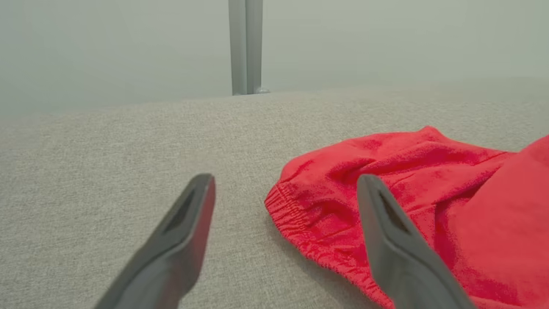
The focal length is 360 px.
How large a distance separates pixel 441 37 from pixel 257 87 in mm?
454

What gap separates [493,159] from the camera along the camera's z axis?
270mm

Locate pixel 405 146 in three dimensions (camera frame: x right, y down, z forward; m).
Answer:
(0.099, -0.006, 0.271)

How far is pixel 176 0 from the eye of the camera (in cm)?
65.7

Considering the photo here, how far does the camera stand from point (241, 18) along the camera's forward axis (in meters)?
0.710

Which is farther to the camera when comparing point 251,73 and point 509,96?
point 251,73

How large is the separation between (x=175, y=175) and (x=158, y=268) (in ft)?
0.750

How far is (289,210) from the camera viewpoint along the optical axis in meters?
0.234

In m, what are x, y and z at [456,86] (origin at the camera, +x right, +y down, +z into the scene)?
(0.258, -0.097, 0.511)

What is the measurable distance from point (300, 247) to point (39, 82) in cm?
65.3

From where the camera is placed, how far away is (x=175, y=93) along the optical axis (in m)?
0.743

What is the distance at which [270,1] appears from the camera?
71.6cm

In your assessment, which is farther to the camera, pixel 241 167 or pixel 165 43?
pixel 165 43

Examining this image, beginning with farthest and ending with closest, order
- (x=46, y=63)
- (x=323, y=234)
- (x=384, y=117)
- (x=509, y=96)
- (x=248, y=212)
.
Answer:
(x=46, y=63)
(x=509, y=96)
(x=384, y=117)
(x=248, y=212)
(x=323, y=234)

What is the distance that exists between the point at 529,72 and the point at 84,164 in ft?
3.690

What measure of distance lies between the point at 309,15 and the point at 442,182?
59.8 centimetres

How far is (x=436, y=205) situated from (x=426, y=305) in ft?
0.561

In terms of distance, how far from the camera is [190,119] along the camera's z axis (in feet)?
1.280

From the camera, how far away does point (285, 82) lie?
813 millimetres

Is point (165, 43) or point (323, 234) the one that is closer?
point (323, 234)

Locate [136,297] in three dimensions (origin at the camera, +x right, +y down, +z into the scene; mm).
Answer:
(-26, 27, 66)

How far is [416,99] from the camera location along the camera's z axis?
454 millimetres

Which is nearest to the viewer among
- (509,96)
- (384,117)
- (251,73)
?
(384,117)
